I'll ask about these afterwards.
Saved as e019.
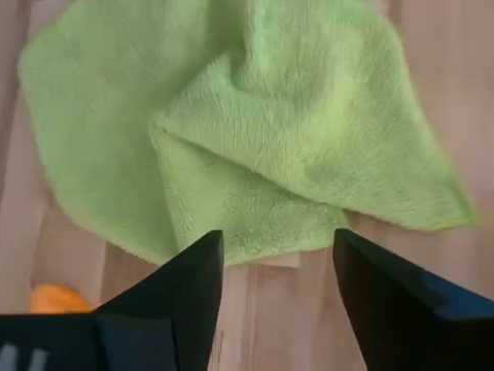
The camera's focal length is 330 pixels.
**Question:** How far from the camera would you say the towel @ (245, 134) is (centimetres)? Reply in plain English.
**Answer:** Roughly 20.5 cm.

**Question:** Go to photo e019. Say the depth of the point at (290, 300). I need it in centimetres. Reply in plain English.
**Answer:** Looks like 20.7 cm.

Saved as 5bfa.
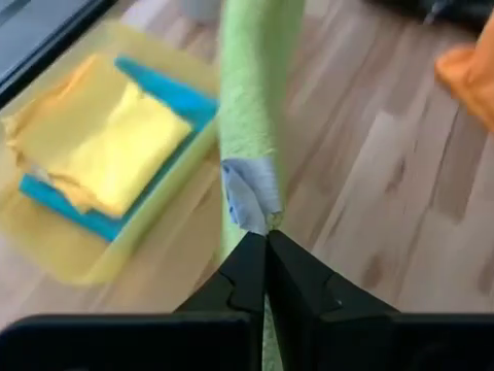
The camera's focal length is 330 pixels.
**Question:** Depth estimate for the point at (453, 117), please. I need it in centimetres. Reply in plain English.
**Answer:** 43.4 cm from the camera.

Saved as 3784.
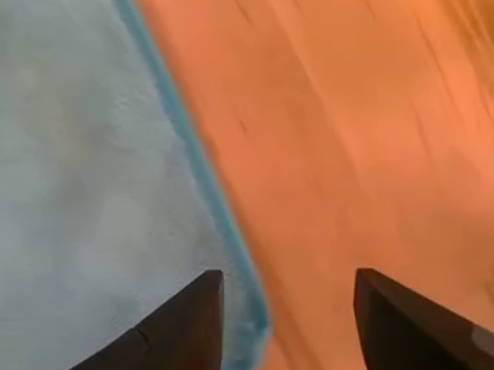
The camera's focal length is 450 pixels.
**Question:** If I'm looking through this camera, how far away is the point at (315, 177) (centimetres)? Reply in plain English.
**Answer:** Roughly 13.2 cm from the viewpoint.

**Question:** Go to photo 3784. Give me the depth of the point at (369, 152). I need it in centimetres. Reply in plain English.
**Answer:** Roughly 13.1 cm.

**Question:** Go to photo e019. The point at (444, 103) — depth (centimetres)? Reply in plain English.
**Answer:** I'd say 20.8 cm.

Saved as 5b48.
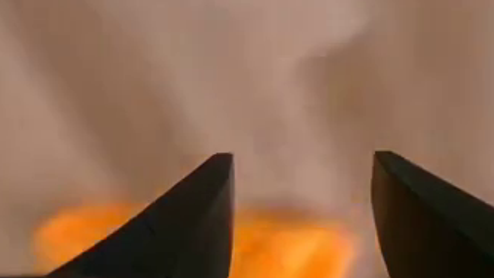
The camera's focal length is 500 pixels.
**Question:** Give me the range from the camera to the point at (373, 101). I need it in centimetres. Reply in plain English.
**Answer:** The camera is 22.9 cm from the point at (373, 101).

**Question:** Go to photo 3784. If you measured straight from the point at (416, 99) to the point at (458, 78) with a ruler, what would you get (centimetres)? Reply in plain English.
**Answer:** Close to 1.3 cm.

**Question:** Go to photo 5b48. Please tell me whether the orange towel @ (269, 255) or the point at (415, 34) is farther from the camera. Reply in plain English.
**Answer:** The orange towel @ (269, 255) is further.

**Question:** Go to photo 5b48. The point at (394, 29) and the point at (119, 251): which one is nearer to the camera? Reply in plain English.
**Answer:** Looks like the point at (119, 251).

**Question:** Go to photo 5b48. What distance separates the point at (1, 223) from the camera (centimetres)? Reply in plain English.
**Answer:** That's 24.0 cm.

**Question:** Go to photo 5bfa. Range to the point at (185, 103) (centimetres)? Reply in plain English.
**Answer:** Somewhere near 39.1 cm.

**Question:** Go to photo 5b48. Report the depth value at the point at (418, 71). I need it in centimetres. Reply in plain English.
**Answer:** Close to 22.3 cm.

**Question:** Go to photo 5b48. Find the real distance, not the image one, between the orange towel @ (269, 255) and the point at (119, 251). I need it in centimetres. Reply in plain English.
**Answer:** It's about 20.4 cm.

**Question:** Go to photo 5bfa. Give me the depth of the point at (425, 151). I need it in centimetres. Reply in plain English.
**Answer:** Looks like 41.0 cm.

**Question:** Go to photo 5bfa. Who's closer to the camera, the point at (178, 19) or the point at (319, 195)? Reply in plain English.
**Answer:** the point at (319, 195)

